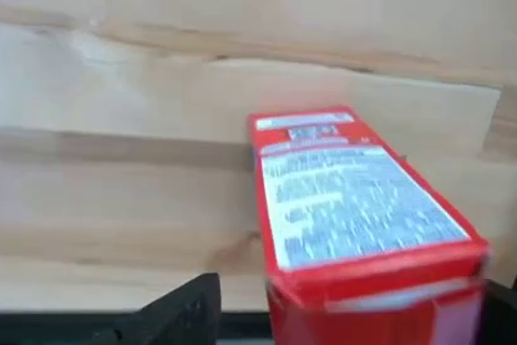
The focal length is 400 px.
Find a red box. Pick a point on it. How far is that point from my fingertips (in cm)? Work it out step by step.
Where the fingertips would meet: pixel (347, 292), depth ≈ 10.9 cm
Red box: pixel (378, 253), depth ≈ 7.9 cm
Ahead = object depth − fingertip depth = 7.9 − 10.9 = -3.0 cm
Right of the fingertips ≈ 0.3 cm
Down from the fingertips ≈ -1.3 cm
Distance = √(ahead² + right² + down²) = √((-3.0)² + 0.3² + (-1.3)²) = 3.3 cm
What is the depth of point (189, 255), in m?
0.20
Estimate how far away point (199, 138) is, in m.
0.17
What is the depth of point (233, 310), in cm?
22.1
